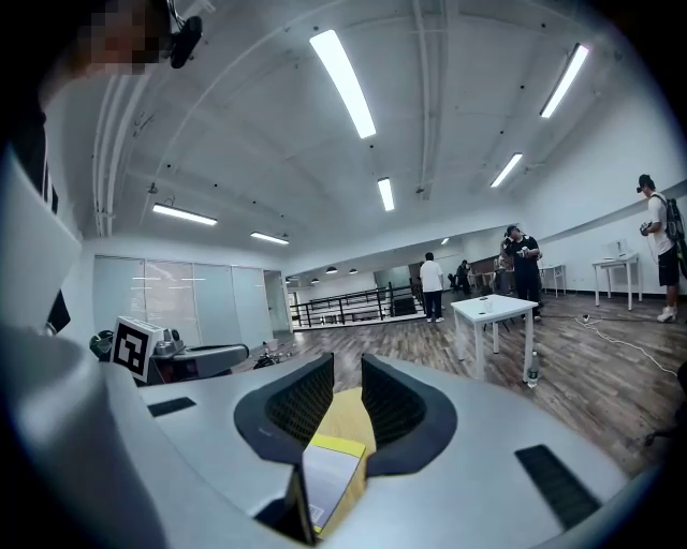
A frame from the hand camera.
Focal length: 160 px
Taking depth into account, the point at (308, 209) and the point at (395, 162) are 2.6 metres apart.
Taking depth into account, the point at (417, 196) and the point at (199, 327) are 6.5 metres apart.
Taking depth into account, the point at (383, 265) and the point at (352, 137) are 4.3 metres apart.
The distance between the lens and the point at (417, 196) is 4.2 metres.
